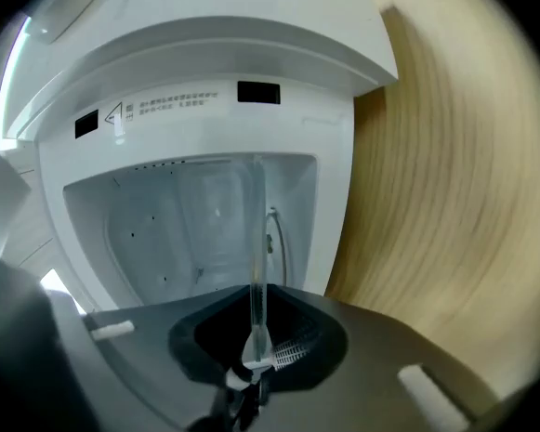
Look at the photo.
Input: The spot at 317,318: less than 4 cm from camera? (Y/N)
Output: N.
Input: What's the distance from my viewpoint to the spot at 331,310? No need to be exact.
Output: 6 cm.
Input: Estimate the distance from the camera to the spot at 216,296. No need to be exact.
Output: 8 cm.
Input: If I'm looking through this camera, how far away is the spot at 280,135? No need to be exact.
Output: 6 cm.
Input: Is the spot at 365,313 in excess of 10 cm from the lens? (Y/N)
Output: N.
